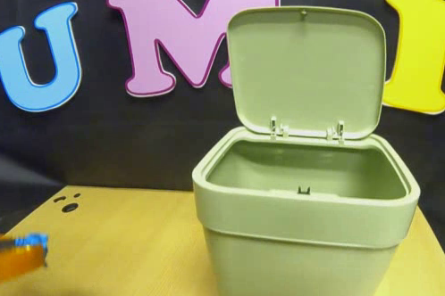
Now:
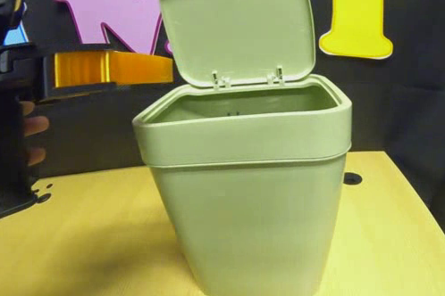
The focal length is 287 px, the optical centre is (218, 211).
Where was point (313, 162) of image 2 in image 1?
[368, 248]
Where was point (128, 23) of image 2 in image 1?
[184, 44]
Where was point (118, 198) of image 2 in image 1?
[150, 221]
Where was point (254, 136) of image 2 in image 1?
[318, 219]
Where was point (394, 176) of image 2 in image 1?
[424, 233]
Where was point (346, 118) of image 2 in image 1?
[409, 210]
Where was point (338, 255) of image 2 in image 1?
out of view
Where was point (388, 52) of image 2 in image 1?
[442, 107]
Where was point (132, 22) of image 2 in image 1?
[189, 44]
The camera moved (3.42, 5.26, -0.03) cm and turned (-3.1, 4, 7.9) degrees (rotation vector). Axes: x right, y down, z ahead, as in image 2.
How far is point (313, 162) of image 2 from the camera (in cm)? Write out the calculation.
Match in image 1: (368, 248)
Lens distortion: too large to triangulate
Depth ≈ 22.6 cm
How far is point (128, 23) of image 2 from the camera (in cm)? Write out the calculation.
Match in image 1: (184, 44)
Lens distortion: too large to triangulate
Depth ≈ 43.4 cm
